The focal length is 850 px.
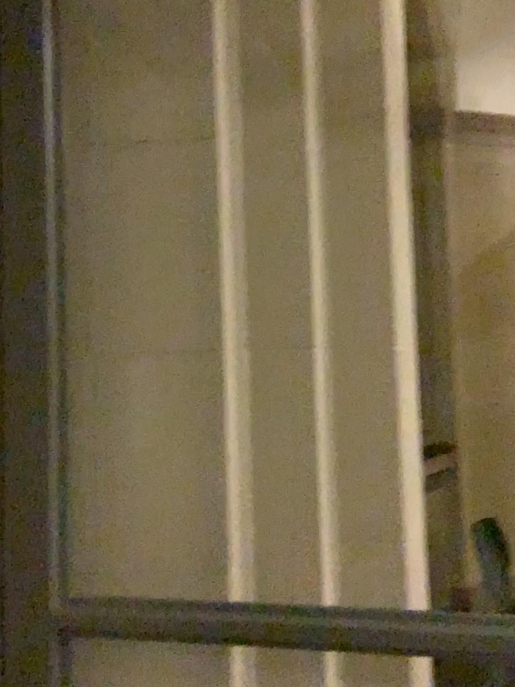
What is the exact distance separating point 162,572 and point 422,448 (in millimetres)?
698

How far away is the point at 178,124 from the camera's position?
2031 mm

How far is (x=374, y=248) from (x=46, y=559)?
1119mm

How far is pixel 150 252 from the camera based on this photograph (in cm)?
204

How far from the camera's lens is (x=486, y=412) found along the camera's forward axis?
5.35 feet

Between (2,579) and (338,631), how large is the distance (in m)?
0.72

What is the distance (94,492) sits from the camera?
6.55 feet

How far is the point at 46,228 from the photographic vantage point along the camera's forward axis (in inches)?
75.3

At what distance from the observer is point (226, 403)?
6.64 ft

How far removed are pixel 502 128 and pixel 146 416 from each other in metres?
1.04

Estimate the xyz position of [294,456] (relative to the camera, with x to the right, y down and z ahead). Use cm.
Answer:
(9, 28, 210)

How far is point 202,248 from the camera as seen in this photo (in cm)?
201

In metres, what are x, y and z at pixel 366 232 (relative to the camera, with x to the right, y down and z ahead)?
(0.29, -0.30, 2.25)

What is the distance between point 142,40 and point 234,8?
24 cm

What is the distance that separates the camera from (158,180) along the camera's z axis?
2.04m

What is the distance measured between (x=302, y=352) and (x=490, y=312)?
1.97 feet

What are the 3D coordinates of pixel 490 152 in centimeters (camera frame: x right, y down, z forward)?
(45, -36, 160)

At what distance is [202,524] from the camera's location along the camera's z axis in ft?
6.60
